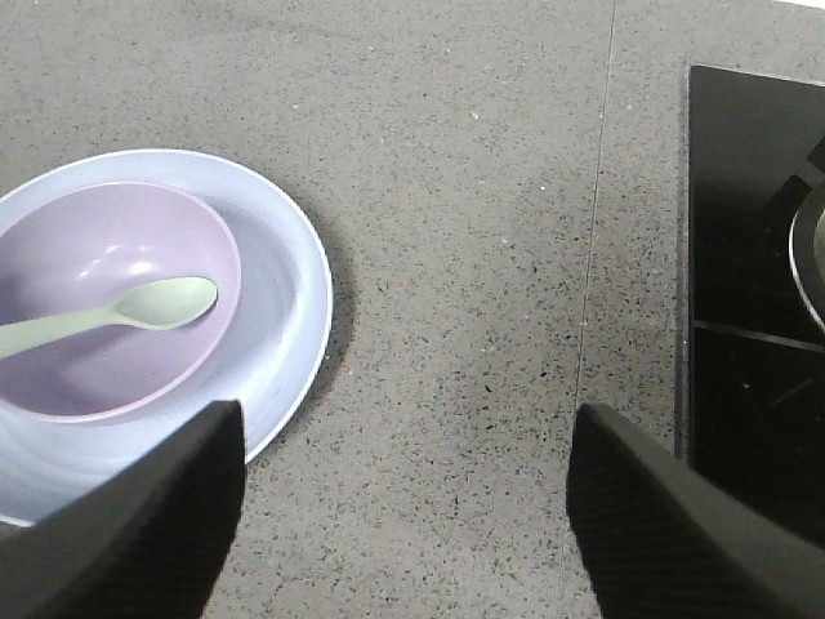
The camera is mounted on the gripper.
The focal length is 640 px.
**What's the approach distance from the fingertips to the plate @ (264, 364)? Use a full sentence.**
The forward distance from the fingertips along the gripper's axis to the plate @ (264, 364) is 20.3cm.

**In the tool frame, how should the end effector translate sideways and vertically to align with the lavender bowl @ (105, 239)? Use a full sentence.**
In the tool frame, pointing the fingers straight at the lavender bowl @ (105, 239) calls for a shift of 17.3cm to the left and 3.3cm down.

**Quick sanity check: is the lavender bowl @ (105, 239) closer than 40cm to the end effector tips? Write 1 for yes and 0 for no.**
1

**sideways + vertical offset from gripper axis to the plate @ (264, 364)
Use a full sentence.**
The alignment correction needed for the plate @ (264, 364) in the gripper's frame is 7.8cm to the left and 9.0cm down.

